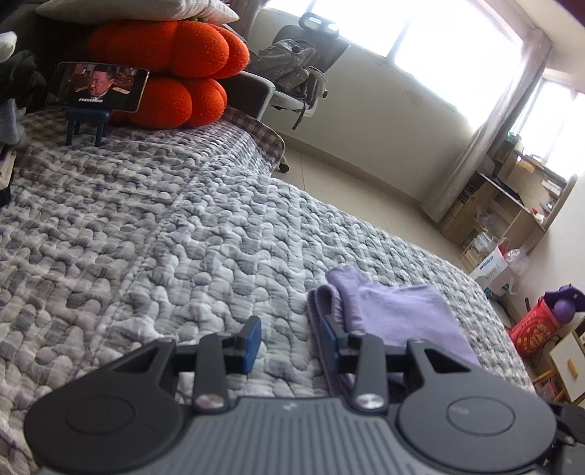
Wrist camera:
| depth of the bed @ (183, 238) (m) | 0.23 |
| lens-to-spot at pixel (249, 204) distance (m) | 0.32 |
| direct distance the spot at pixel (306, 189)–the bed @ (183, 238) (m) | 1.48 |
